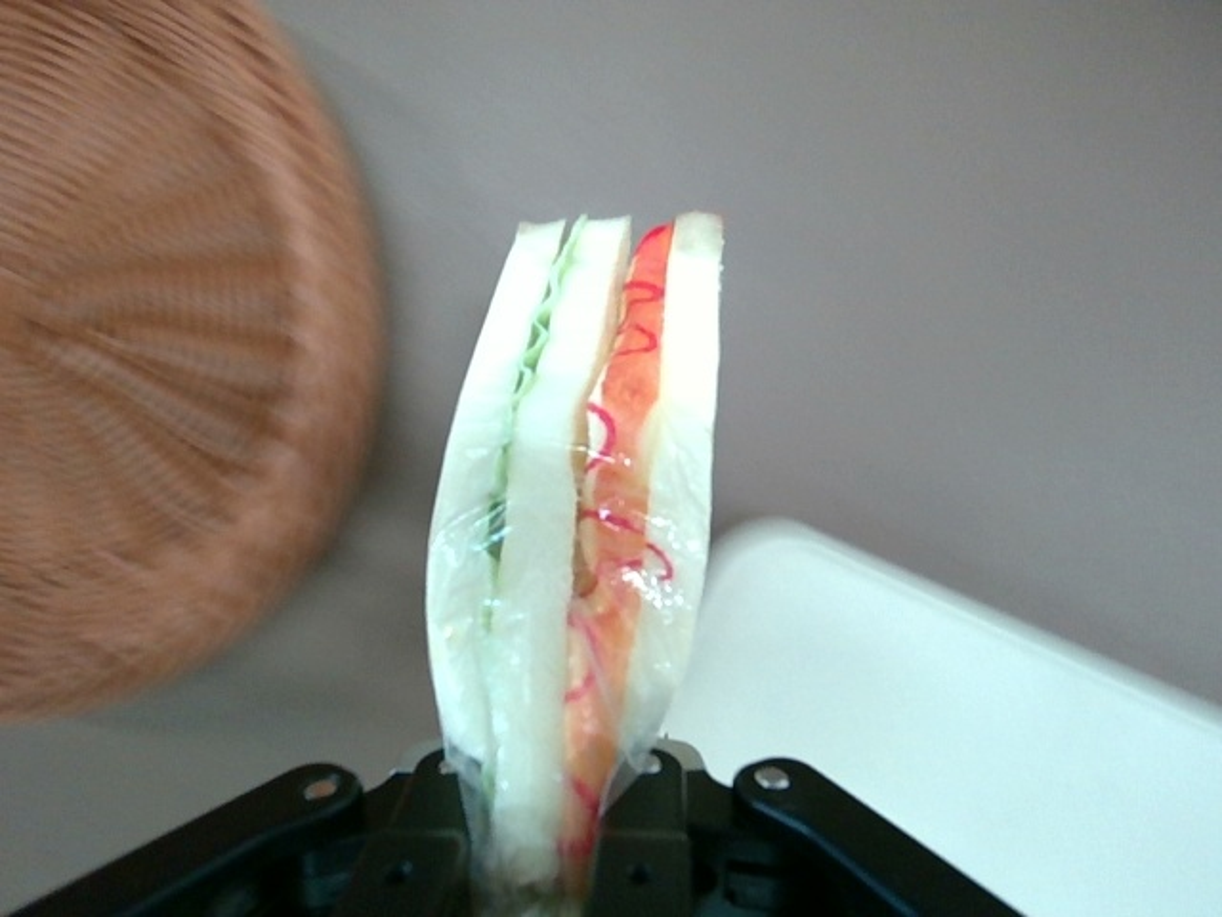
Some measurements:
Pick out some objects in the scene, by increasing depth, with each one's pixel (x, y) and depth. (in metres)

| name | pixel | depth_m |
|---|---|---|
| brown wicker basket | [191, 329] | 0.283 |
| white tray | [1062, 778] | 0.365 |

